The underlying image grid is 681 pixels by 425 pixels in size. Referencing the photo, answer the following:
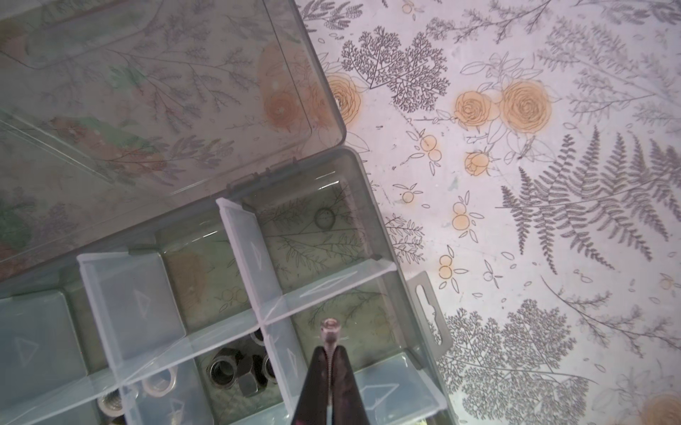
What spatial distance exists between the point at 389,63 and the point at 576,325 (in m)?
0.225

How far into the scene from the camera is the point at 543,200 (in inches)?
6.91

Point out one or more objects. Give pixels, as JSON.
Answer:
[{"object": "silver screw", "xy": [328, 332]}, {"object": "organiser box", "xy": [400, 290]}]

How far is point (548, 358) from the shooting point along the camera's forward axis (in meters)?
0.169

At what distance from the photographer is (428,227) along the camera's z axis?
17.4cm

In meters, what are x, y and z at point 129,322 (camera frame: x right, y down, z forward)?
(-0.111, 0.052, 0.130)

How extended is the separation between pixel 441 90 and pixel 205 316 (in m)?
0.230

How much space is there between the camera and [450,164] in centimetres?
17.7

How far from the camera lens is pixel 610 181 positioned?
17.7cm

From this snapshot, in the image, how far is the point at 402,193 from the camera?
175mm

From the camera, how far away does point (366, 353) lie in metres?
0.168

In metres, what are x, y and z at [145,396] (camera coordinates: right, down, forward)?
(-0.099, 0.087, 0.126)

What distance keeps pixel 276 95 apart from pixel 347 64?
0.190 ft

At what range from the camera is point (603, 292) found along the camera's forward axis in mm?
172

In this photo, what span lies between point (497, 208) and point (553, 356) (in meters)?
0.105
